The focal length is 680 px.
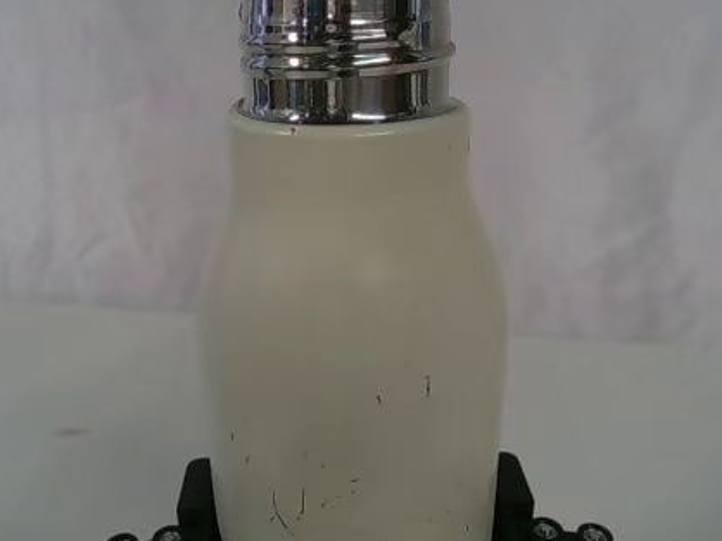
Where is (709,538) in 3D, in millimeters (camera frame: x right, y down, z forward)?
(149, 115, 300)

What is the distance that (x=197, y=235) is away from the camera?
0.573 metres

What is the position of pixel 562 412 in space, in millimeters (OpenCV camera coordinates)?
(114, 81, 395)

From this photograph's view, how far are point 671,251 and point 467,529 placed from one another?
0.414 meters

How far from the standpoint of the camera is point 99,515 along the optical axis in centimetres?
31.6

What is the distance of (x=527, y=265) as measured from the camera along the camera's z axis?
1.725 feet

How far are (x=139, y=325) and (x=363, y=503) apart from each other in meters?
0.413

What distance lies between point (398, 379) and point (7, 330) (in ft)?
1.542

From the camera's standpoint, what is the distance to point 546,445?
1.196ft

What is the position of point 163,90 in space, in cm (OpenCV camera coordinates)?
(-15.9, -14.4, 53.5)

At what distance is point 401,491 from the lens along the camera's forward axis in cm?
13.6

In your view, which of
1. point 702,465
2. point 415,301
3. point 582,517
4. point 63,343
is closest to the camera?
point 415,301

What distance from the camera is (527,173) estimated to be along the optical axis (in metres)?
0.503

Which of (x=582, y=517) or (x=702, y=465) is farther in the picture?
(x=702, y=465)

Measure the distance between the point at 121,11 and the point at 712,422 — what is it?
0.496m

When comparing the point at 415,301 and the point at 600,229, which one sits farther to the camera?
the point at 600,229

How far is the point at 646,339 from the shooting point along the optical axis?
52.8cm

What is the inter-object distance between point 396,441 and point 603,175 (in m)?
0.410

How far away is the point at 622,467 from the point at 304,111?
293 millimetres

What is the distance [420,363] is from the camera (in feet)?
0.422

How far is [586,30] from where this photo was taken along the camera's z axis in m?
0.464

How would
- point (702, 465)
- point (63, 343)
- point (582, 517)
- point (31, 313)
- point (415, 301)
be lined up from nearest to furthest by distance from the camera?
point (415, 301) < point (582, 517) < point (702, 465) < point (63, 343) < point (31, 313)
